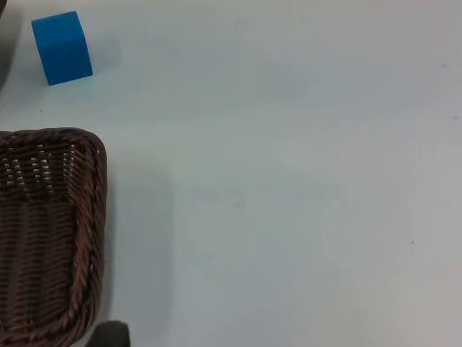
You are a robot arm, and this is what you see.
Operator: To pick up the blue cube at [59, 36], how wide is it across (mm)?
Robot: About 47 mm.
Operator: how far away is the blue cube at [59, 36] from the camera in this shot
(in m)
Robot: Depth: 0.59 m.
